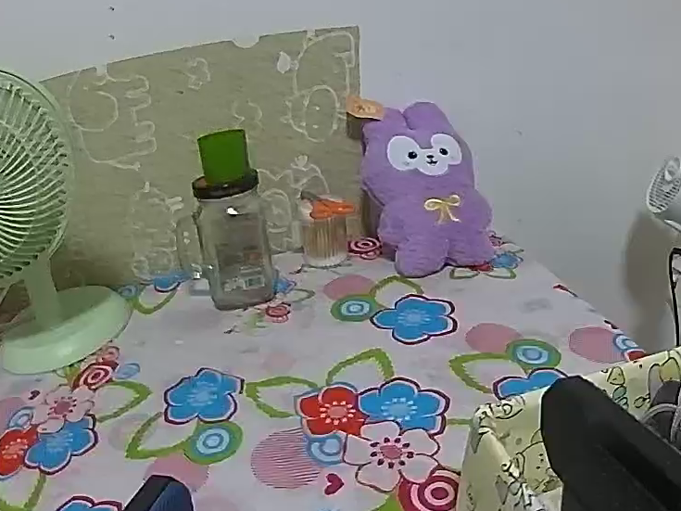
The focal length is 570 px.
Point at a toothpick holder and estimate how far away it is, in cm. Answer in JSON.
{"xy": [322, 231], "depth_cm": 67.2}
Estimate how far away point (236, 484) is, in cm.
38.3
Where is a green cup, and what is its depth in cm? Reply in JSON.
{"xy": [222, 156], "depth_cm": 54.7}
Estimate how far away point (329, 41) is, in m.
0.65
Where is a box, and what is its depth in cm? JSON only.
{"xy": [512, 504], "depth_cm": 24.6}
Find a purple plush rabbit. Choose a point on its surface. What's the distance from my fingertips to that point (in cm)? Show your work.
Where the fingertips would meet: pixel (424, 467), depth ≈ 13.1 cm
Purple plush rabbit: pixel (429, 189), depth ≈ 64.9 cm
Ahead = object depth - fingertip depth = 64.9 - 13.1 = 51.8 cm
Right of the fingertips ≈ 0.4 cm
Down from the fingertips ≈ -18.4 cm
Distance = √(ahead² + right² + down²) = √(51.8² + 0.4² + (-18.4)²) = 55.0 cm
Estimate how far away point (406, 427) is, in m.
0.43
